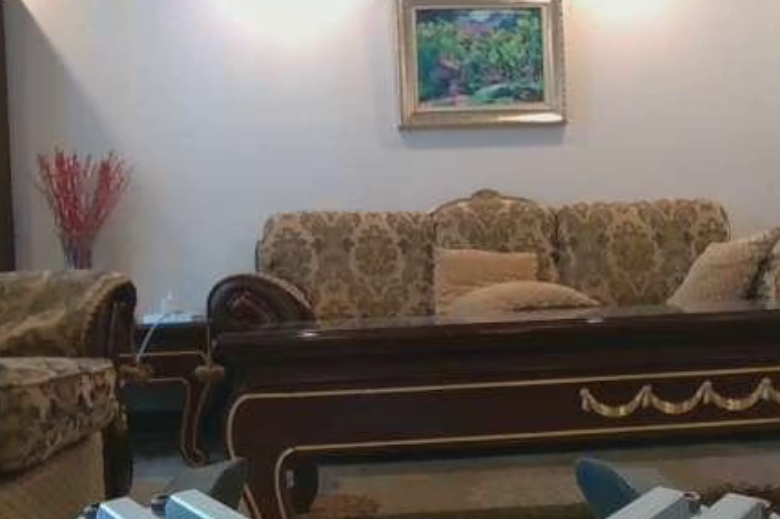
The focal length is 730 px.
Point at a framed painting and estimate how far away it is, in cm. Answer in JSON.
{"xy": [480, 55], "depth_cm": 347.2}
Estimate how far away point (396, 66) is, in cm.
346.1
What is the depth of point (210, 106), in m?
3.409
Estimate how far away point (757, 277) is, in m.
2.722
